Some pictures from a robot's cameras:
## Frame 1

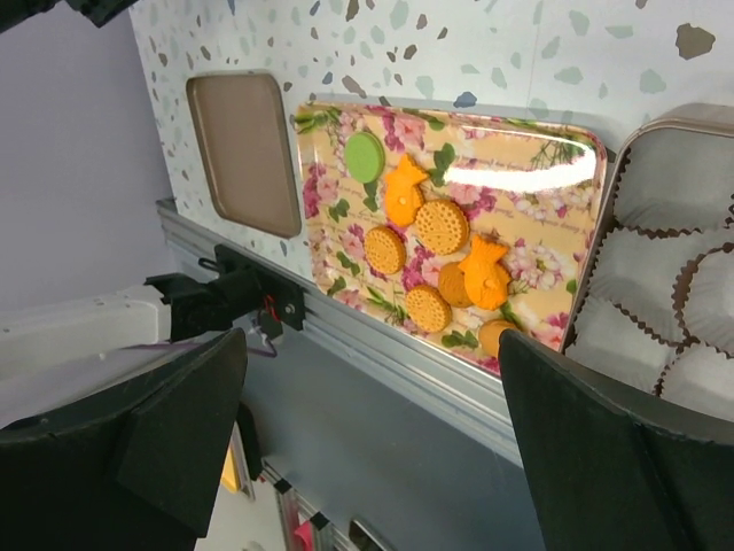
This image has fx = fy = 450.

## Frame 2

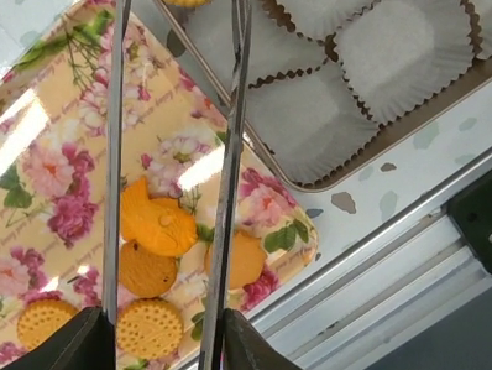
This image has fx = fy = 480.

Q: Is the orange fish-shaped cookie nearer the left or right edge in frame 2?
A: left
